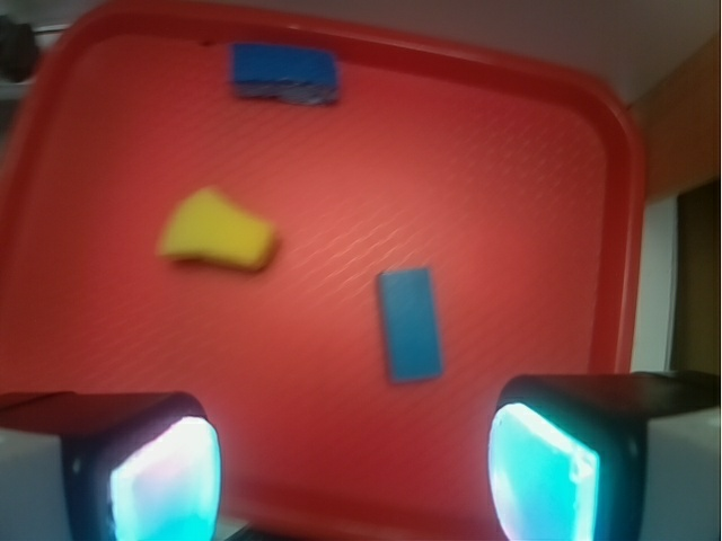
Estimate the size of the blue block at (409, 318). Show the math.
Physical size ≈ 6.2 cm
Opposite edges: (403, 271), (418, 379)
Size in the image = √((418 − 403)² + (379 − 271)²) = 109 px
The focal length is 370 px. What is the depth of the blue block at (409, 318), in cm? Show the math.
Depth = focal length × physical size ÷ size in the image = 370 × 6.2 ÷ 109 = 21.0 cm
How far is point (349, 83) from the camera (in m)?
0.241
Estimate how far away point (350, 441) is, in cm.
21.3
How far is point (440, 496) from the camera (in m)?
0.209
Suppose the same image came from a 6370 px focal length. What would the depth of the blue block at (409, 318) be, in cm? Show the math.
Depth = focal length × physical size ÷ size in the image = 6370 × 6.2 ÷ 109 = 362.3 cm
